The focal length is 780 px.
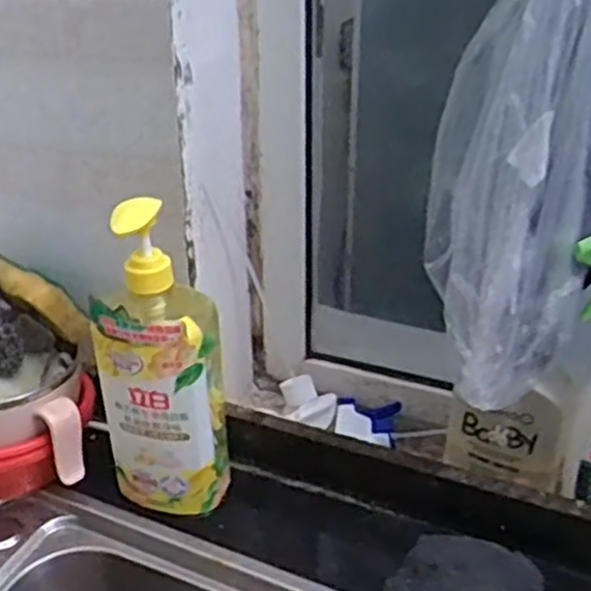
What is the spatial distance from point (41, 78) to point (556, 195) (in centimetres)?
40.1

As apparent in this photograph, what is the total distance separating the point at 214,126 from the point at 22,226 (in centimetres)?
20.6

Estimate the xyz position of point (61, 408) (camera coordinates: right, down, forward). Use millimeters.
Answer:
(-193, 93, 615)

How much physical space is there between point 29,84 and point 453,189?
350 mm

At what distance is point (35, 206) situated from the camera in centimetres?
68.2

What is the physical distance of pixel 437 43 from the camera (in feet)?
3.550

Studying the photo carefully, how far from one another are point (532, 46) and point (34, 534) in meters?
0.519

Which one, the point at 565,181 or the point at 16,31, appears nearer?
the point at 565,181

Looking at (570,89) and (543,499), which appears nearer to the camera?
(570,89)

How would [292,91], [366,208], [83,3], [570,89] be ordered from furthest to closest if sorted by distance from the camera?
1. [366,208]
2. [292,91]
3. [83,3]
4. [570,89]

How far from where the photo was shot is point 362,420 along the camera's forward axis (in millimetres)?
732

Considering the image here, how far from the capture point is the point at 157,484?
63.1 cm

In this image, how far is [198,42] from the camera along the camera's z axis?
1.937ft

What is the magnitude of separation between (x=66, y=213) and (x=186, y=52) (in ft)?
0.615

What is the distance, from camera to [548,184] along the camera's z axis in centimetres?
52.8

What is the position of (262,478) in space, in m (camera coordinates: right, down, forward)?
(-0.031, 0.164, 0.687)

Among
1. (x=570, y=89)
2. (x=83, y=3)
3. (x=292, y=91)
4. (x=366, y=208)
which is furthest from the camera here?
(x=366, y=208)

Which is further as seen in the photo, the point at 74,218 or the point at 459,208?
the point at 74,218

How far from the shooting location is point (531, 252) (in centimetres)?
54.7

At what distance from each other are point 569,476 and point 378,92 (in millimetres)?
774

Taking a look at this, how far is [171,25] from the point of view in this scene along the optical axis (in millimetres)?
558

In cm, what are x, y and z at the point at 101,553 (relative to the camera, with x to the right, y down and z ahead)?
(-15.9, 21.1, 61.2)

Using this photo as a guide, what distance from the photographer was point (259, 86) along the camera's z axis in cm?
66.9
